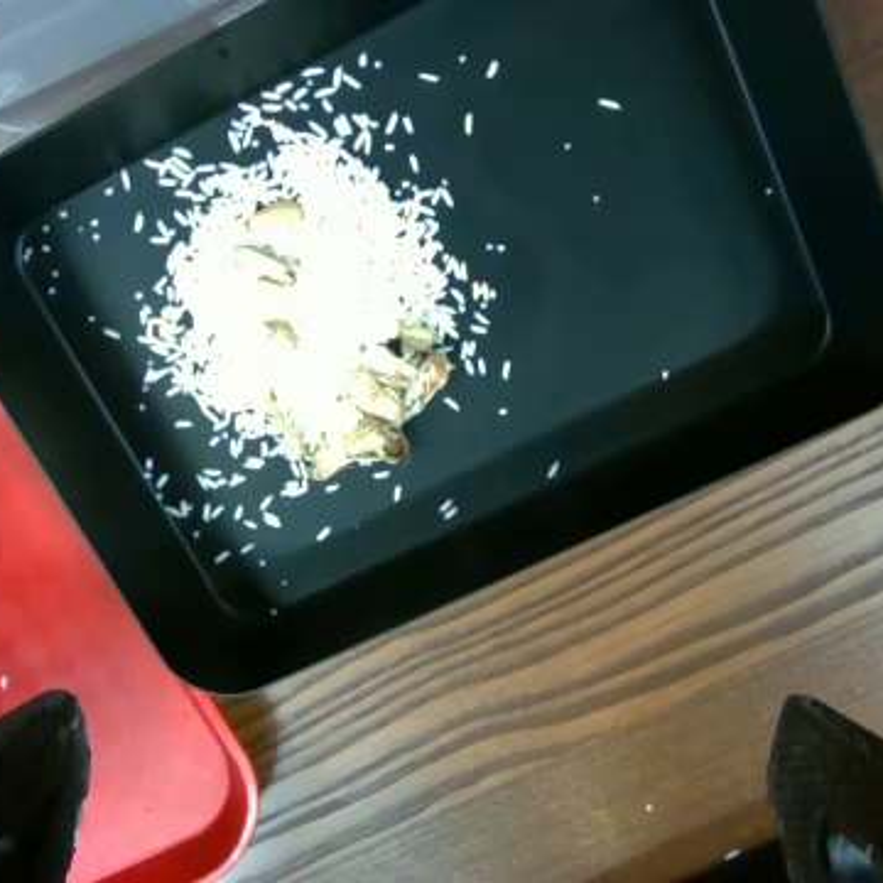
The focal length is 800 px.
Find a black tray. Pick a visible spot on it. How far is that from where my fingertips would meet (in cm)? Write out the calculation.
Where the fingertips would meet: pixel (425, 731), depth ≈ 9.5 cm
Black tray: pixel (710, 322), depth ≈ 27.7 cm
Forward = object depth - fingertip depth = 27.7 - 9.5 = 18.2 cm
Right of the fingertips ≈ 9.9 cm
Down from the fingertips ≈ -7.6 cm
Straight-line distance = √(forward² + right² + down²) = √(18.2² + 9.9² + (-7.6)²) = 22.1 cm
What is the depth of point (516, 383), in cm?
28.2
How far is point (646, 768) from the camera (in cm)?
32.2
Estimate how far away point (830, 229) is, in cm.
25.7
